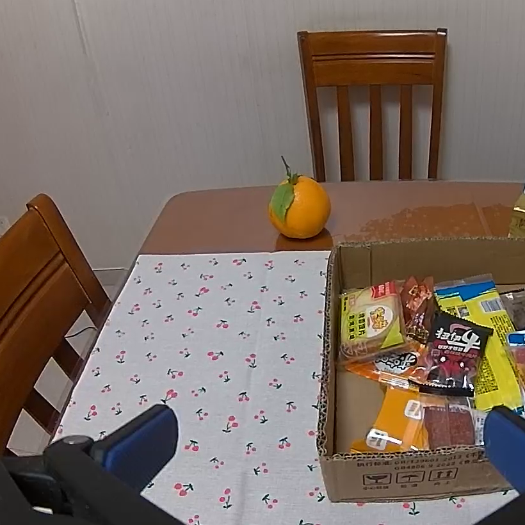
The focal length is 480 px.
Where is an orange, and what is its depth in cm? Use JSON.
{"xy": [299, 207], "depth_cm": 58.1}
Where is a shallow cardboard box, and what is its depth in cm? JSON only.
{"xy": [400, 474], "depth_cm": 31.8}
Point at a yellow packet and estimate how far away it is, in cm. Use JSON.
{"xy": [490, 360], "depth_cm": 41.4}
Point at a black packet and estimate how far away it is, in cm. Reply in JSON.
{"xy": [455, 347], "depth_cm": 40.6}
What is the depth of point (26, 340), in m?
0.48
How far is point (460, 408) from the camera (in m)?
0.36
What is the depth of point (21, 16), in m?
1.02
